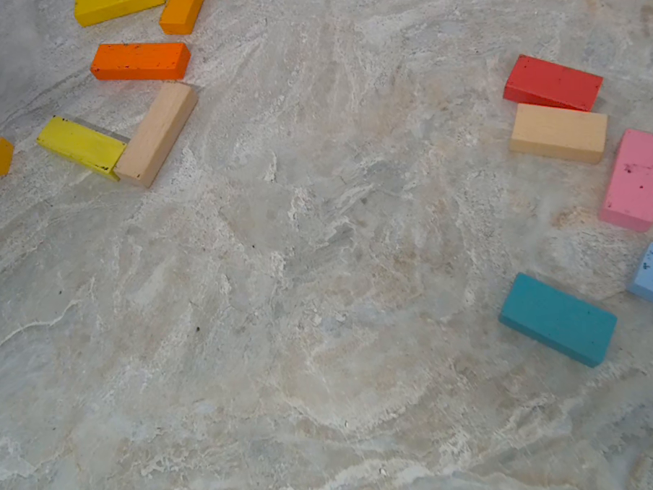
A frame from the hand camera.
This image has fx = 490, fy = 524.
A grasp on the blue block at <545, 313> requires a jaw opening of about 3.2 centimetres.
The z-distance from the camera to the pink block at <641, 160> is 31.9 centimetres.
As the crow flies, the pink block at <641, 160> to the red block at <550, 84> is 8.1 centimetres.
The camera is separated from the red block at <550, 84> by 35.3 centimetres.
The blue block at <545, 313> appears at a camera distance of 29.3 centimetres.
